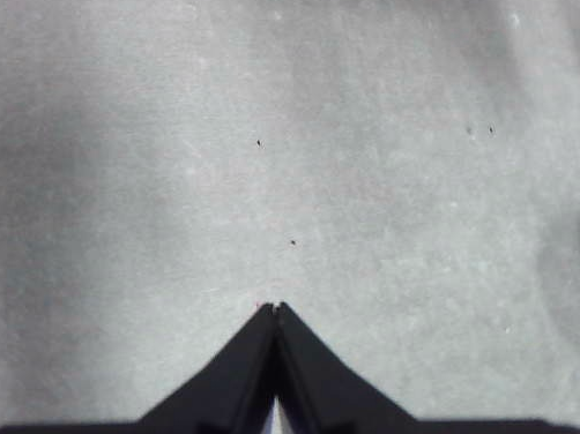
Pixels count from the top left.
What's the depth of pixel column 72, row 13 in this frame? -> 13.0 inches
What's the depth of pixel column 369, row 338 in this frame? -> 14.0 inches
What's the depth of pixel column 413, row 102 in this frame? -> 16.8 inches
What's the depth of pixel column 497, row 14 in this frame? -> 19.5 inches
